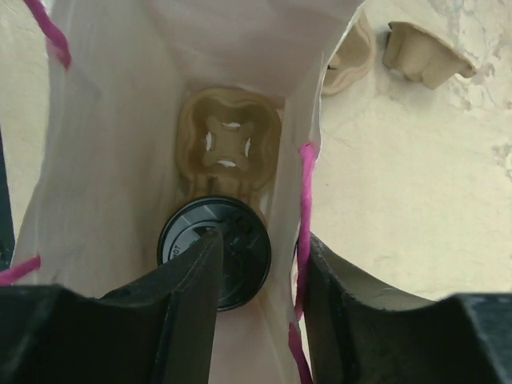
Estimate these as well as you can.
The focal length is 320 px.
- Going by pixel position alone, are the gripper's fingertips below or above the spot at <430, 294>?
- The gripper's fingertips appear above the spot at <430, 294> in the shot.
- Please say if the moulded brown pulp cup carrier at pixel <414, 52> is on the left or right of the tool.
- Right.
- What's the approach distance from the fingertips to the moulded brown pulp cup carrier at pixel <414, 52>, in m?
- I'd say 0.279 m.
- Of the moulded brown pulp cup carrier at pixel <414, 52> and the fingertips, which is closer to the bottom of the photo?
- The fingertips are closer to the bottom edge than the moulded brown pulp cup carrier at pixel <414, 52>.
